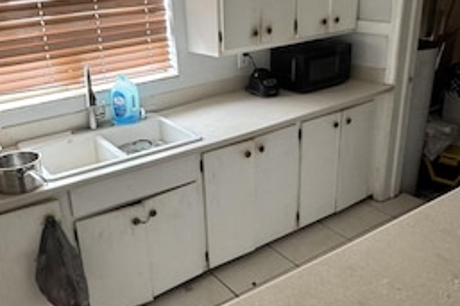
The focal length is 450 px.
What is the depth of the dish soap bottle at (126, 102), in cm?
239.1
